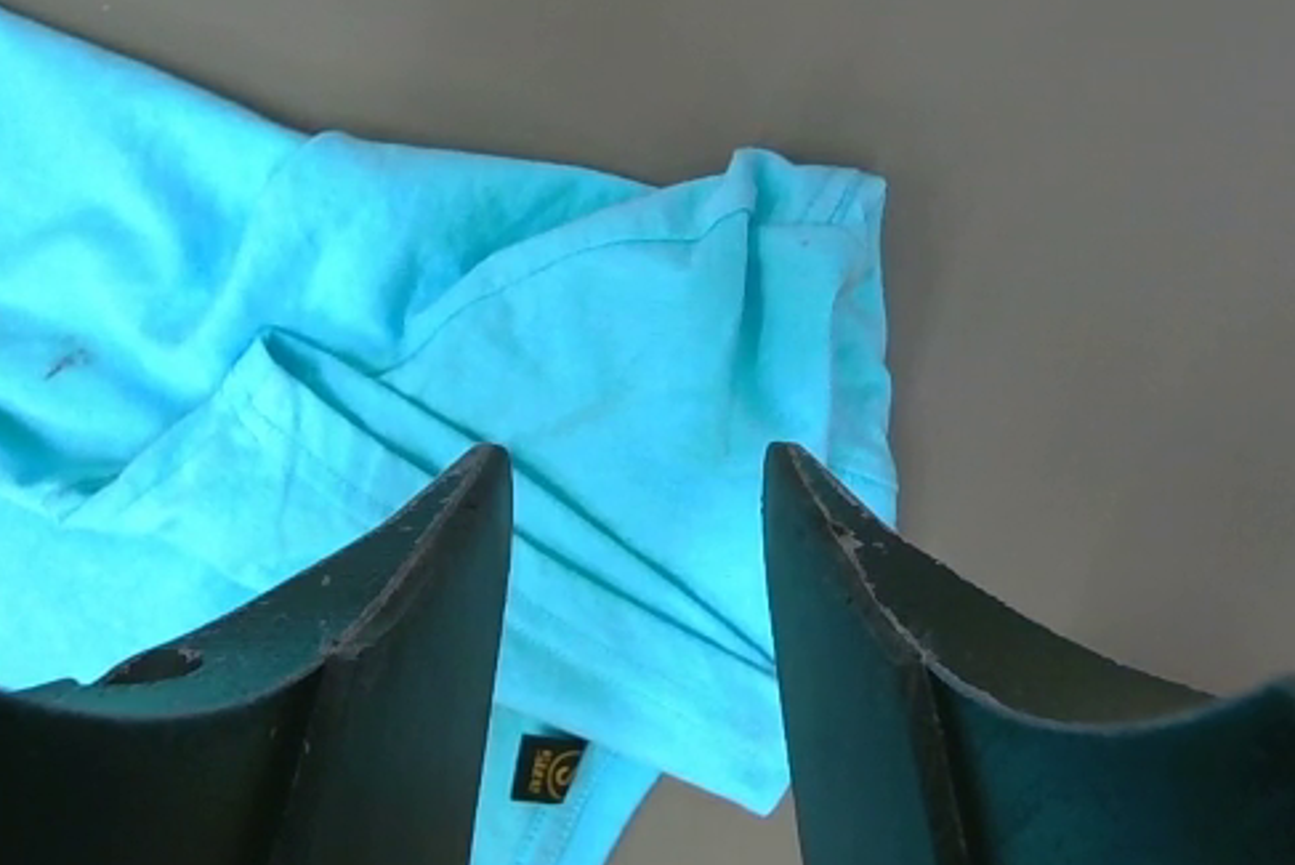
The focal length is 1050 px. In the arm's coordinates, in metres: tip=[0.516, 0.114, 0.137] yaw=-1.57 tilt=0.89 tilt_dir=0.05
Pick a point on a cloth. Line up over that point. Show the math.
Cloth: at (150, 339)
Where the gripper would land: (660, 416)
Gap right in the image ≈ -0.126 m
Gap up in the image ≈ 0.016 m
Image right, in the arm's axes = (cos(yaw), sin(yaw)) = (cos(-1.57), sin(-1.57)) = (0.001, -1.000)
Image up, in the arm's axes = (-sin(yaw), cos(yaw)) = (1.000, 0.001)
Move = gap right * image right + gap up * image up = -0.126 * (0.001, -1.000) + 0.016 * (1.000, 0.001) = (0.016, 0.126) m
New position = tip + move = (0.516, 0.114) + (0.016, 0.126) = (0.532, 0.240) m
Length of the move = sqrt(0.016^2 + 0.126^2) = 0.127 m
Lined up already (within 0.02 m)? 0.127 >= 0.02, so no
